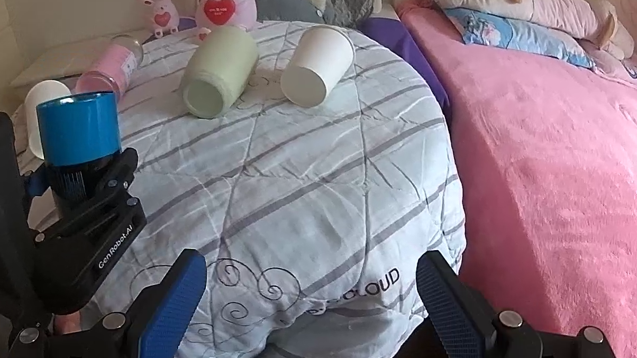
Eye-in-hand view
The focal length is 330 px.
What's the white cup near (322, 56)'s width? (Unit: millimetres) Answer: Approx. 57 millimetres
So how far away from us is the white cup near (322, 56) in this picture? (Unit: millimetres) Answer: Approx. 334 millimetres
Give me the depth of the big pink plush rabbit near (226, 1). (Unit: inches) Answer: Approx. 19.4 inches
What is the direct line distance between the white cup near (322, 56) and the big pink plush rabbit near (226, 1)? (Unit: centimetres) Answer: Approx. 27.9 centimetres
